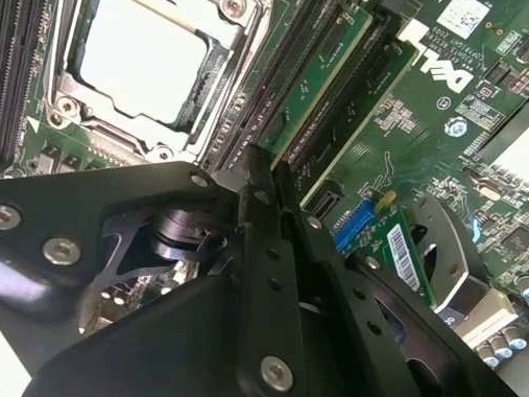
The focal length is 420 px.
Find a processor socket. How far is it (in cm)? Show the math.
Position in the image: (167, 32)
Edges: (64, 39), (246, 71)
Size in pixels = sqrt((246 - 64)^2 + (71 - 39)^2) = 185 px
Physical size: about 7.2 cm
Distance from the camera = focal length * physical size / size in pixels = 420 * 7.2 / 185 = 16.3 cm
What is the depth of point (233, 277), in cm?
9.0
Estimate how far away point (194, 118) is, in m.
0.173
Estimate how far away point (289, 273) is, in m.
0.093
